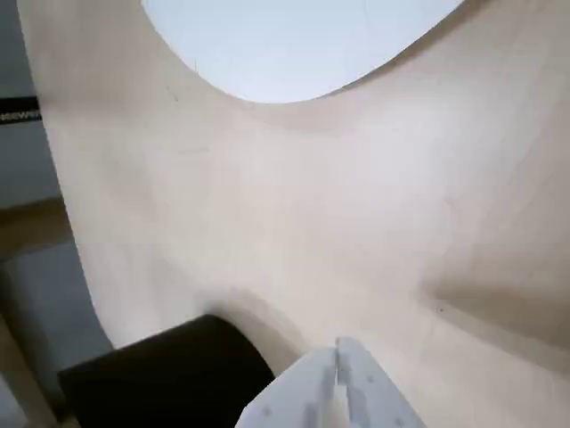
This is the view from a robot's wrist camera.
From where the picture was taken, the spot at pixel <199, 357> is about 16.7 centimetres away.
The segment joining the spot at pixel <199, 357> and the spot at pixel <435, 38> has a length of 16.5 centimetres.
The spot at pixel <352, 51> has a depth from the camera of 8.2 centimetres.
The camera is separated from the spot at pixel <435, 38> by 7.6 centimetres.
